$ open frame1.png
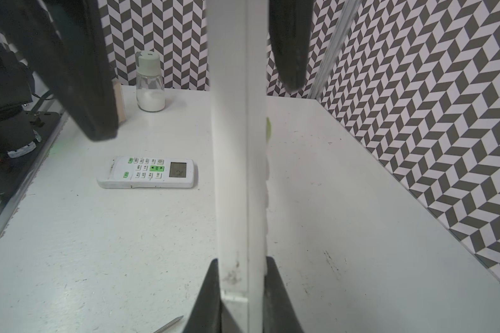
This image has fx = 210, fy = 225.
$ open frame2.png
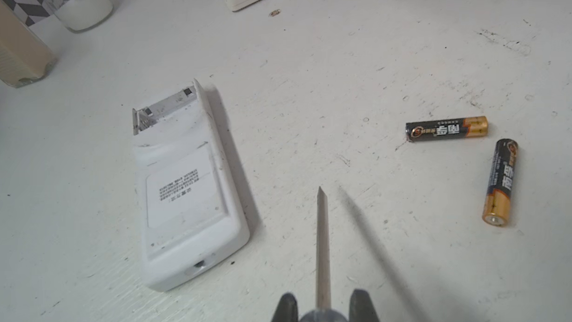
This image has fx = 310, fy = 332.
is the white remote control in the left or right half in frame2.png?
left
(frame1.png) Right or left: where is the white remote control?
left
